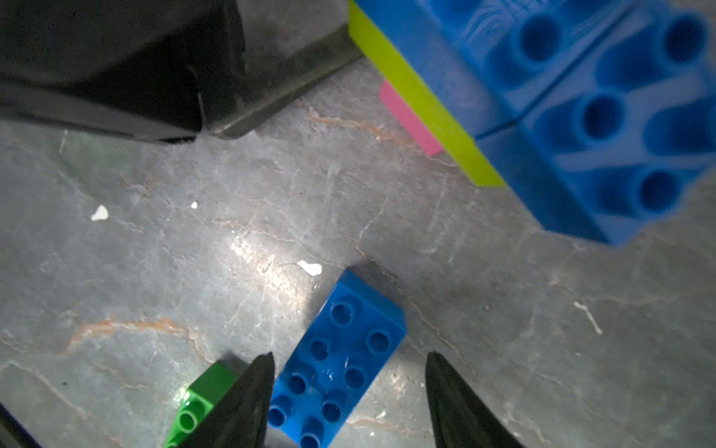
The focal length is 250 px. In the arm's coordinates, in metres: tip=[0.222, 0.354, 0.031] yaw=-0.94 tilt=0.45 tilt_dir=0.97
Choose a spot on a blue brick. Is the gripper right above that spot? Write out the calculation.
Blue brick: pixel (354, 335)
Going straight down, the gripper lands at: (353, 367)
Gap right in the picture ≈ 0.000 m
Gap up in the picture ≈ 0.011 m
Picture right, in the arm's axes = (cos(yaw), sin(yaw)) = (cos(-0.94), sin(-0.94)) = (0.590, -0.808)
Picture up, in the arm's axes = (-sin(yaw), cos(yaw)) = (0.808, 0.590)
Move = gap right × picture right + gap up × picture up = 0.000 × (0.590, -0.808) + 0.011 × (0.808, 0.590) = (0.009, 0.006) m
Goal = tip + move = (0.222, 0.354) + (0.009, 0.006) = (0.231, 0.360) m
Distance to move = √(0.009² + 0.006²) = 0.011 m
Lined up (within 0.02 m)? 0.011 < 0.02, so yes
